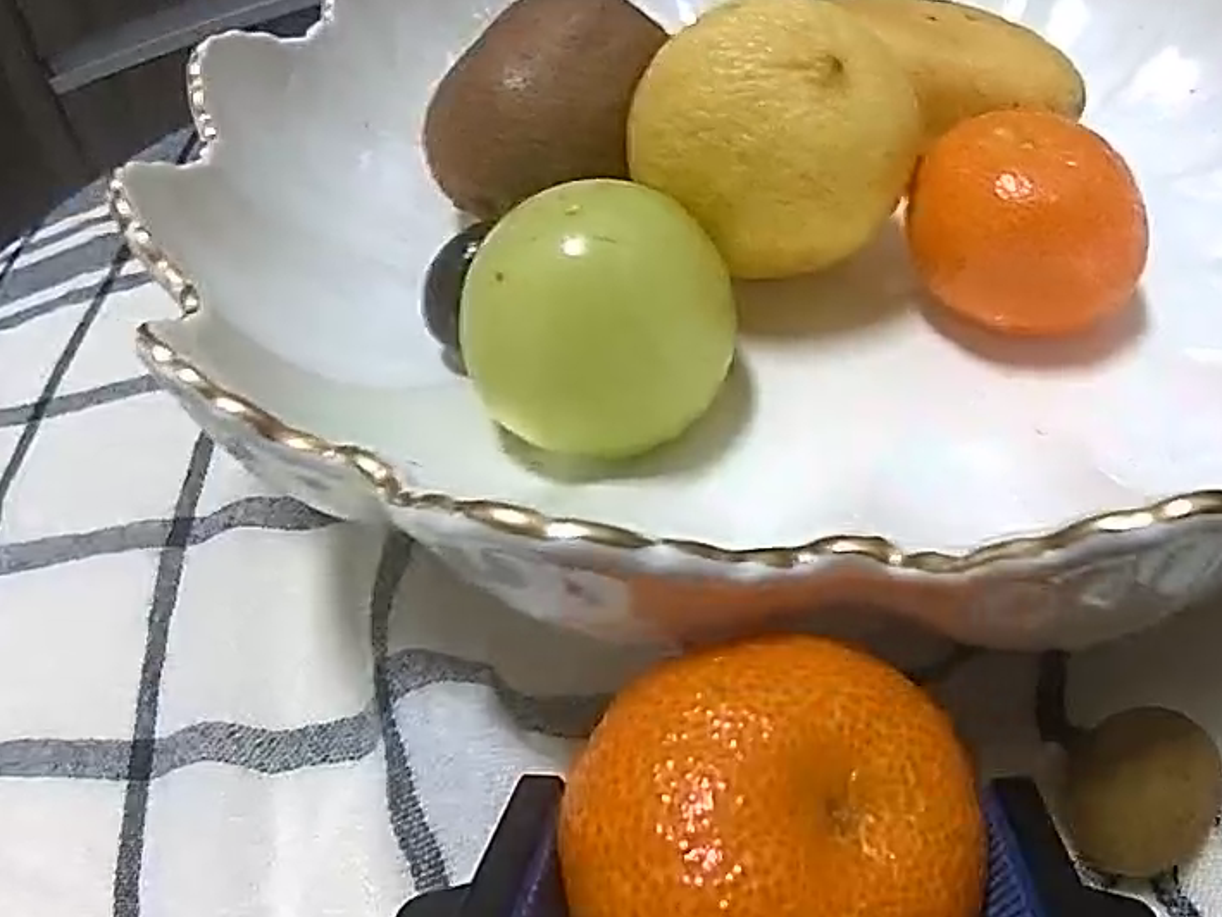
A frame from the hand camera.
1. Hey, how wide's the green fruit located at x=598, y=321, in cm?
5
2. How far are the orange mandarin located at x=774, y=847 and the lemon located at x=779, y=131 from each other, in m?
0.12
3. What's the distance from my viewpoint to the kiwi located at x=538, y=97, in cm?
20
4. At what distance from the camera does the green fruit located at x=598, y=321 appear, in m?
0.17
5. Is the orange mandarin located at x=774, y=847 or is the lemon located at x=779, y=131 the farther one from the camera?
lemon
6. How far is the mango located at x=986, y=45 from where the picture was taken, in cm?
22
